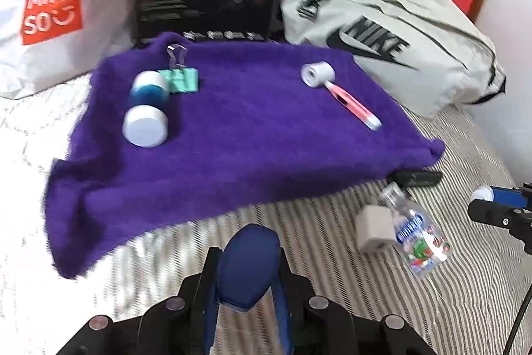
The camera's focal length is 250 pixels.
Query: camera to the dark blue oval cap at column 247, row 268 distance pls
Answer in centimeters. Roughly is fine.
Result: 9 cm
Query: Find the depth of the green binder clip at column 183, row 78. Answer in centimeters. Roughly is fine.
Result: 25 cm
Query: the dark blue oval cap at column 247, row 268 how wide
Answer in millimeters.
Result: 22 mm
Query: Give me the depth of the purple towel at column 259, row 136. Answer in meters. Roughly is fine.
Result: 0.23 m
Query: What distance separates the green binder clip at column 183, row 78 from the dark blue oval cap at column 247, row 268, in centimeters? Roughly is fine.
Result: 23 cm
